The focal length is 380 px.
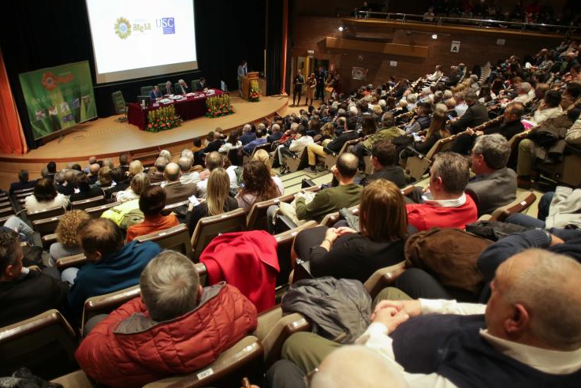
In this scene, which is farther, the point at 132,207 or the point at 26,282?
the point at 132,207

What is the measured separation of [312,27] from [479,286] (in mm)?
15033

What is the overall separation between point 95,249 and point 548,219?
109 inches

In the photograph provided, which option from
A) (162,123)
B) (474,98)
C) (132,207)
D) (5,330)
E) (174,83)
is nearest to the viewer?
(5,330)

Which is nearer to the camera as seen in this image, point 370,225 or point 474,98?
point 370,225

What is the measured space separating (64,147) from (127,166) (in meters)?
3.87

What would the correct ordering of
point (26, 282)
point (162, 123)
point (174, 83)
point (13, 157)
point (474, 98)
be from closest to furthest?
point (26, 282)
point (474, 98)
point (13, 157)
point (162, 123)
point (174, 83)

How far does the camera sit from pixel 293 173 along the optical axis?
625 cm

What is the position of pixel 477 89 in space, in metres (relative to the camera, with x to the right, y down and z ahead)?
(4.12, -2.30, 8.51)

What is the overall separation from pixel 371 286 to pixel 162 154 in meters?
4.75

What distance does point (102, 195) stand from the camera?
5.03m

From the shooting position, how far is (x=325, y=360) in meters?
0.92

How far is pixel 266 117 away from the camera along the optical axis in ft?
41.7

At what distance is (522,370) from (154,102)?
10939 millimetres

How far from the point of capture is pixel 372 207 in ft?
6.40

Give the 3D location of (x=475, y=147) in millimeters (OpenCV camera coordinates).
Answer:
(1492, -371, 3105)

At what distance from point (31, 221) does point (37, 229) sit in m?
0.45

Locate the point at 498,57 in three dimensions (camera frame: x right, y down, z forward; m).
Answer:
(6.49, -4.26, 12.01)

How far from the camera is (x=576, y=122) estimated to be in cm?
419

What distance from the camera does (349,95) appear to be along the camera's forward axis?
14.0m

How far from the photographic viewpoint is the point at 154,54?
12.3 meters

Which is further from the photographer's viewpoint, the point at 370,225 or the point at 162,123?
the point at 162,123

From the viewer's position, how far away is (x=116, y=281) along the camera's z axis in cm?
224
